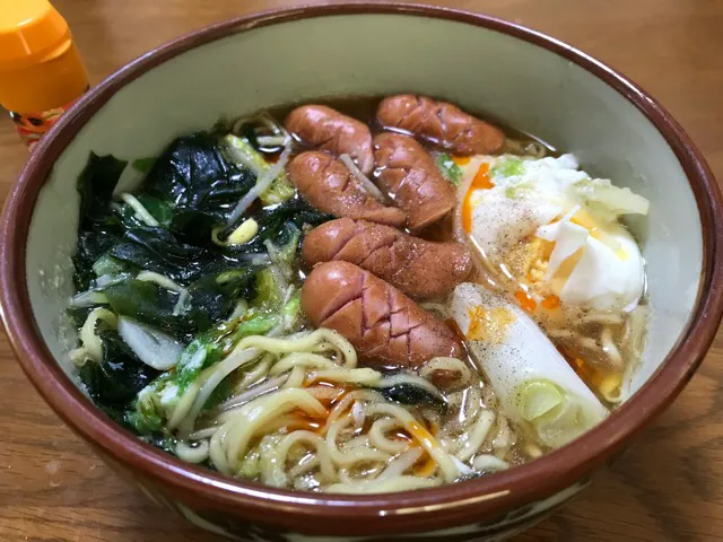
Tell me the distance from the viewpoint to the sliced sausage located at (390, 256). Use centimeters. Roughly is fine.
Looks like 29 centimeters.
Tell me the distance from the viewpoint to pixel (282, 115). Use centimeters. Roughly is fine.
Looks like 34 centimeters.
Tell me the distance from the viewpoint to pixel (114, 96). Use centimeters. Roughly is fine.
Looks like 29 centimeters.
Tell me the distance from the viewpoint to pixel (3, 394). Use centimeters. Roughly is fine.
Looks like 28 centimeters.
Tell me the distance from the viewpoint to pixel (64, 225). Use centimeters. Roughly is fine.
Looks like 28 centimeters.
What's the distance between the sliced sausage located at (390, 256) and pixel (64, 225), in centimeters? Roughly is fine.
Just about 9 centimeters.
